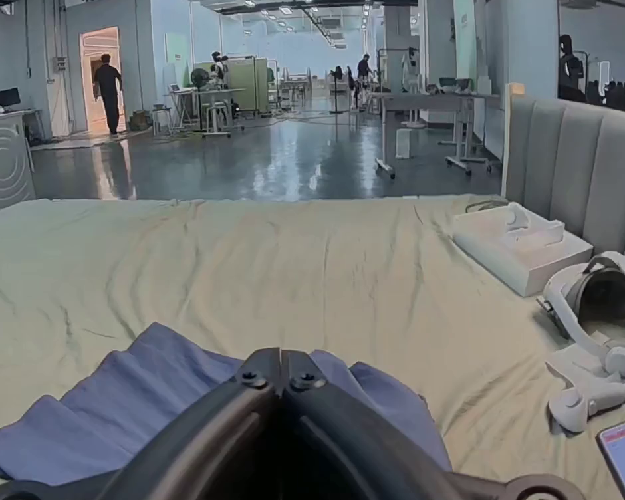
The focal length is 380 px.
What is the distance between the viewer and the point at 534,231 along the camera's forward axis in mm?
732

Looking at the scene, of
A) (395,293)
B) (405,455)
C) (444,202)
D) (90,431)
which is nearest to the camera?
(405,455)

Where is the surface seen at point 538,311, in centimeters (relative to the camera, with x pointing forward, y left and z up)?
(63.0, -42.0, -12.6)

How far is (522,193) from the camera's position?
1044 mm

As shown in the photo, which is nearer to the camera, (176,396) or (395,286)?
(176,396)

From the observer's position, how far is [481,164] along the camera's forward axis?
3669 mm

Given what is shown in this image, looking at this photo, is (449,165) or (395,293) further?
(449,165)

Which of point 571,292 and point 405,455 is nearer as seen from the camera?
point 405,455

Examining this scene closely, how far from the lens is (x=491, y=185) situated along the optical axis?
2953mm

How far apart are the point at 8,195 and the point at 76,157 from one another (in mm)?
2853

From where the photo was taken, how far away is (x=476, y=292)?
70.6 centimetres

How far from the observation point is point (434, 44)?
194.30 inches

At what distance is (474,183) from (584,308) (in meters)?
2.656

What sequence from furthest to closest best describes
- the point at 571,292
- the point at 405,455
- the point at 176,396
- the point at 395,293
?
the point at 395,293, the point at 571,292, the point at 176,396, the point at 405,455

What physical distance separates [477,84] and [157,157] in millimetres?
3886

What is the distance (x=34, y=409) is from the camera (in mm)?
410

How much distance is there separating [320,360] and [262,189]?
8.806 feet

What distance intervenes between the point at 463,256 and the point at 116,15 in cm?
766.7

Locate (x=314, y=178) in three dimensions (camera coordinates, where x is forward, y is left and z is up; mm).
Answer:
(3360, -19, 639)

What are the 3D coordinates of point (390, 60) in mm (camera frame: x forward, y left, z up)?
(5853, -1404, 3197)

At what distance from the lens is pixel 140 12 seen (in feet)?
18.369

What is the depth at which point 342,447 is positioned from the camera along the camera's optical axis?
74 millimetres

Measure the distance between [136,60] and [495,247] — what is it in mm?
7283
